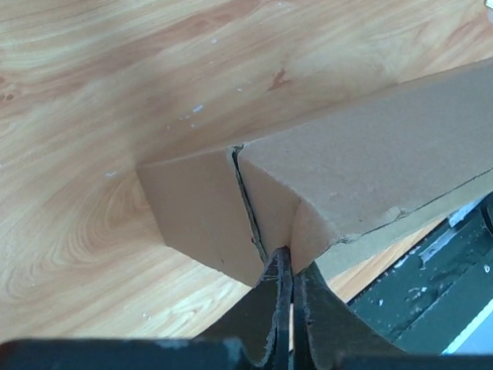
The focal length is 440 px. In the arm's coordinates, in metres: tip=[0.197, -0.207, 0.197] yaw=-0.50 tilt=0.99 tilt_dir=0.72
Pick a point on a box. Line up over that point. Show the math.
Box: at (325, 188)
Going straight down, the gripper lands at: (234, 245)
Gap right in the picture ~ -0.002 m
Gap up in the picture ~ 0.023 m
Picture right, in the arm's axes = (cos(yaw), sin(yaw)) = (cos(-0.50), sin(-0.50)) = (0.878, -0.479)
Picture up, in the arm's axes = (-sin(yaw), cos(yaw)) = (0.479, 0.878)
Move = gap right * picture right + gap up * picture up = -0.002 * (0.878, -0.479) + 0.023 * (0.479, 0.878) = (0.009, 0.021) m
New position = tip + move = (0.197, -0.207) + (0.009, 0.021) = (0.206, -0.186) m
Length of the move = sqrt(0.009**2 + 0.021**2) = 0.023 m
Lined up already (within 0.02 m)? 0.023 >= 0.02, so no
